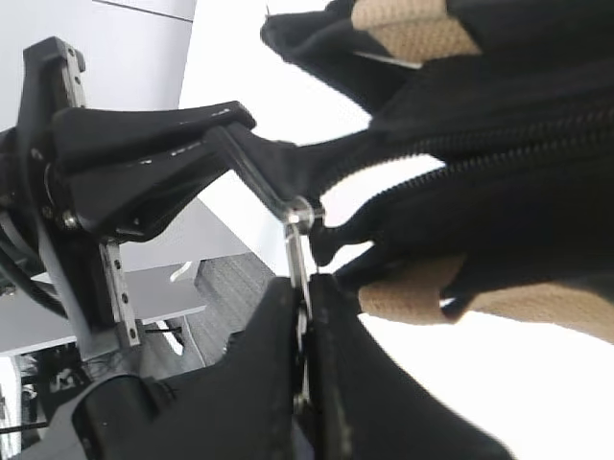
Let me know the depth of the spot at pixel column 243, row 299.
Around 170.4 cm.

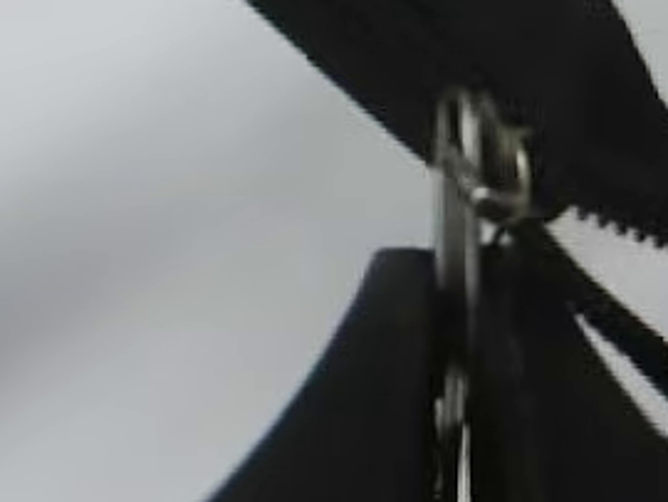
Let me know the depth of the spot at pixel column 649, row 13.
Around 35.3 cm.

